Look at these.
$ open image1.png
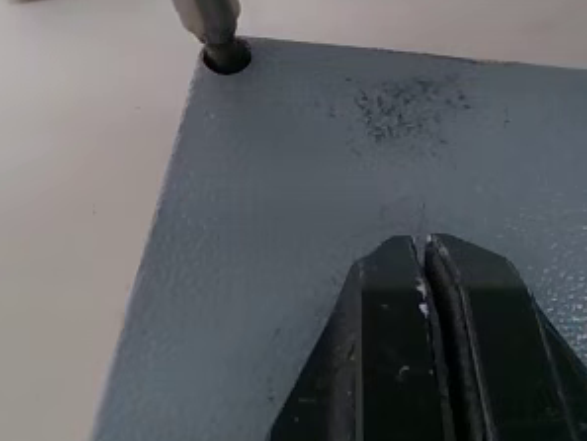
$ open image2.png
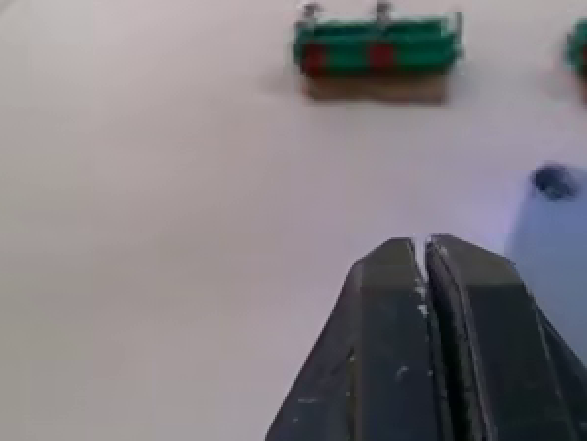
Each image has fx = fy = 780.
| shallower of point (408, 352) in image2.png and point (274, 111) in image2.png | point (408, 352) in image2.png |
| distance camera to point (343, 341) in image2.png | 3 in |
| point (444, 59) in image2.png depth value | 8 in |
